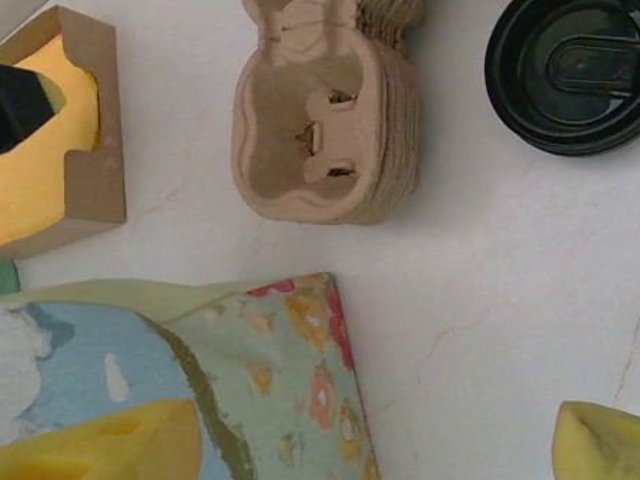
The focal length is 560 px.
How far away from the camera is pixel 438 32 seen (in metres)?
0.348

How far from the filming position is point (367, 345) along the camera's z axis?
0.370 m

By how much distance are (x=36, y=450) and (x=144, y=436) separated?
13 mm

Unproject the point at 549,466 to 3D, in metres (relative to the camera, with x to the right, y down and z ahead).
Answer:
(0.123, 0.122, 0.293)

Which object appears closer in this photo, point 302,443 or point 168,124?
point 302,443

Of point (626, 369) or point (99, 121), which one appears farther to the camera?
point (99, 121)

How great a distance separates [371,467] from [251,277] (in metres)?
0.167

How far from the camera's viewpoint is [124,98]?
56.0 centimetres

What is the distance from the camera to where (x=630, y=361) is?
270 mm

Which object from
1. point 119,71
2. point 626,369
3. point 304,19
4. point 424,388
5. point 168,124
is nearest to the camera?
point 626,369

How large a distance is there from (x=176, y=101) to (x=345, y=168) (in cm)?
23.9

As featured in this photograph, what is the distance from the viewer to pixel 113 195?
1.775ft

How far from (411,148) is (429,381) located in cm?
14.3

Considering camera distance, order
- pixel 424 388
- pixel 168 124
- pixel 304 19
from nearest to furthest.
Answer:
pixel 304 19 < pixel 424 388 < pixel 168 124

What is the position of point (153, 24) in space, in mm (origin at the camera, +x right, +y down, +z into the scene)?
(-157, -204, 539)

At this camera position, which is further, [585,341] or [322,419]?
[322,419]

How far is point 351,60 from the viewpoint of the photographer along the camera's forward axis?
11.85 inches

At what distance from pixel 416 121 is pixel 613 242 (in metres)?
0.122

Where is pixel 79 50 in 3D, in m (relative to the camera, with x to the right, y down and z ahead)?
(-0.224, -0.177, 0.536)

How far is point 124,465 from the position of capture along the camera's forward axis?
0.234 ft

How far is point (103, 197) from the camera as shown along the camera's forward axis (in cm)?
53.3

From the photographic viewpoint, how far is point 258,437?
26.8 centimetres

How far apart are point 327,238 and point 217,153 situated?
13.8 centimetres
